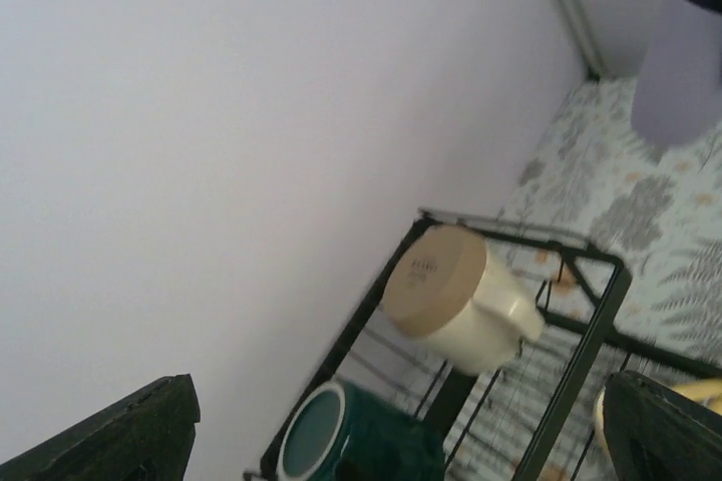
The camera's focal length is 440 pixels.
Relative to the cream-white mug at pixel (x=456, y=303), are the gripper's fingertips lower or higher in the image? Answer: Lower.
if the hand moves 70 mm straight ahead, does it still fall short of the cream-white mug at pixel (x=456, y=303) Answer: Yep.
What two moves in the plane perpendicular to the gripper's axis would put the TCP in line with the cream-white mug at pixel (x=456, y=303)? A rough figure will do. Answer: Right by 41 mm / down by 89 mm.
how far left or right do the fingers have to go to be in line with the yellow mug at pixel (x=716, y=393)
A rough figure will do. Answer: Right by 253 mm.
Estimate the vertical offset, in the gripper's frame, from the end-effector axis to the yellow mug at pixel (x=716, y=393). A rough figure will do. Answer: Down by 180 mm.
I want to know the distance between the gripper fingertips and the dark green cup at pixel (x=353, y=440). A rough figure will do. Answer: Roughly 194 mm.
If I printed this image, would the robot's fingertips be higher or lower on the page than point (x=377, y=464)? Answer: Higher.
